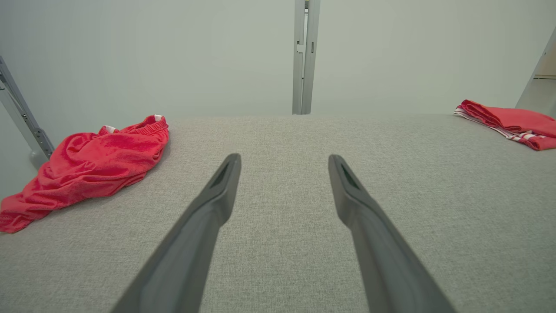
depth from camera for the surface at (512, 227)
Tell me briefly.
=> Maybe 0.229 metres.
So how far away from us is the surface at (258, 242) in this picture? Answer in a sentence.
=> I'd estimate 0.220 metres.
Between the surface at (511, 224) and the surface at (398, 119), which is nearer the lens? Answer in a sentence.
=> The closer one is the surface at (511, 224).
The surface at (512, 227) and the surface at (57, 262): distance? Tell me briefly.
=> Looks like 0.498 metres.
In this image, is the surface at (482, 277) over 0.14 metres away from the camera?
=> Yep.
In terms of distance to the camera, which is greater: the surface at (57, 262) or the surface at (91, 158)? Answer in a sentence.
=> That's the surface at (91, 158).
